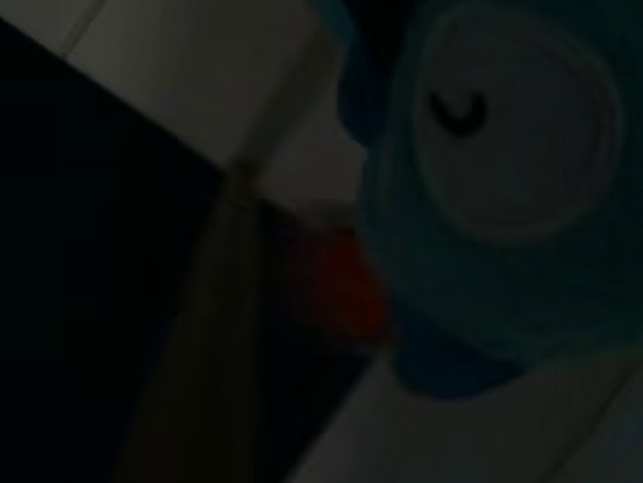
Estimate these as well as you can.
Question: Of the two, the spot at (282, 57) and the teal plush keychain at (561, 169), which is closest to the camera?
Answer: The teal plush keychain at (561, 169)

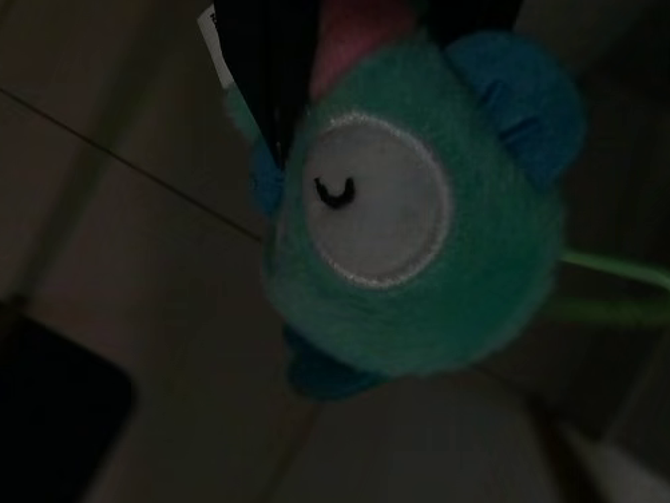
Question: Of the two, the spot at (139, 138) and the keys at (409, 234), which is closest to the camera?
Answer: The keys at (409, 234)

